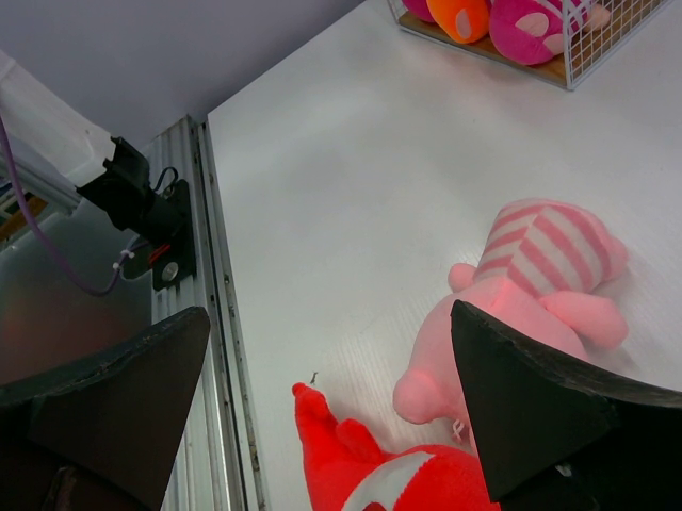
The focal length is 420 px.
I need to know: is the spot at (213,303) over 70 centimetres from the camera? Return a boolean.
false
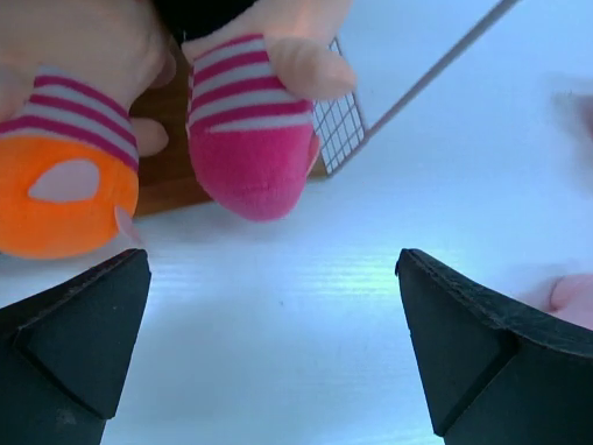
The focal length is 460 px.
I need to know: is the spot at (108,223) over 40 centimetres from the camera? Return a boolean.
false
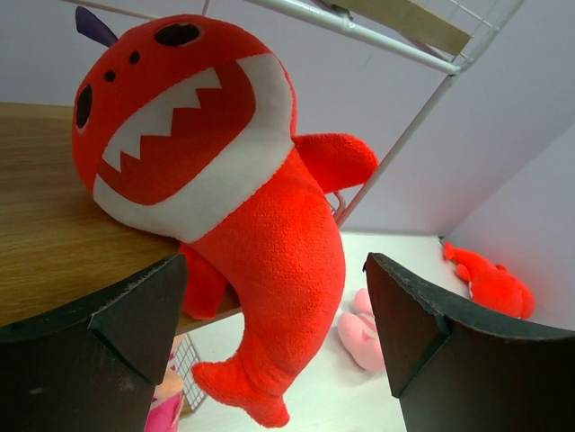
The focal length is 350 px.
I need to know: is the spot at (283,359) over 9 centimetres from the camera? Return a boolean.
true
